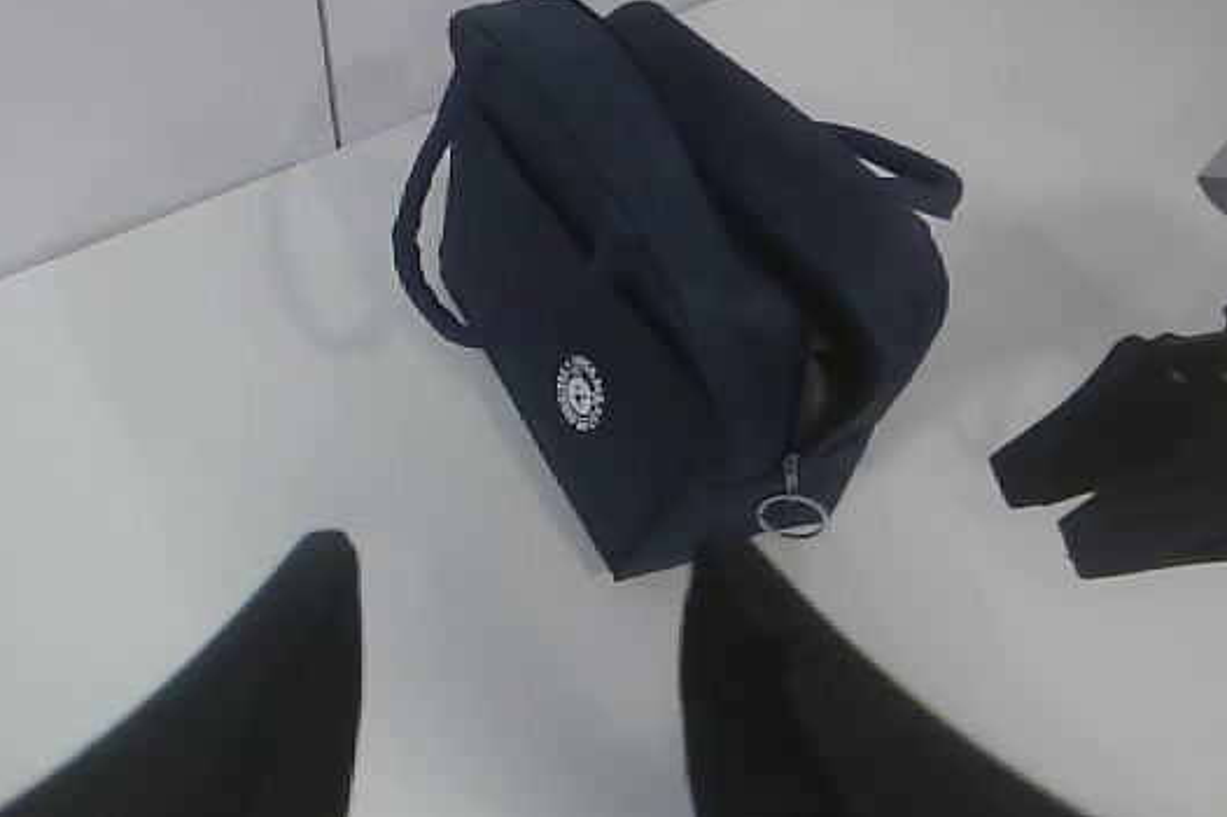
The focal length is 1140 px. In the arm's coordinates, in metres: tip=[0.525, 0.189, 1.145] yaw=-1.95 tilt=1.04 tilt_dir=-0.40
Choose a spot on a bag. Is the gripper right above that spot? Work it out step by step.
Bag: pixel (689, 323)
Spot straight below the gripper: below the picture
Error right in the picture ~ 0.071 m
Error up in the picture ~ 0.205 m
Picture right, in the arm's axes = (cos(yaw), sin(yaw)) = (cos(-1.95), sin(-1.95)) = (-0.370, -0.929)
Picture up, in the arm's axes = (-sin(yaw), cos(yaw)) = (0.929, -0.370)
Move = error right * picture right + error up * picture up = 0.071 * (-0.370, -0.929) + 0.205 * (0.929, -0.370) = (0.164, -0.142) m
Goal = tip + move = (0.525, 0.189) + (0.164, -0.142) = (0.689, 0.047) m
Length of the move = sqrt(0.164**2 + (-0.142)**2) = 0.217 m
Lined up (within 0.02 m)? 0.217 >= 0.02, so no
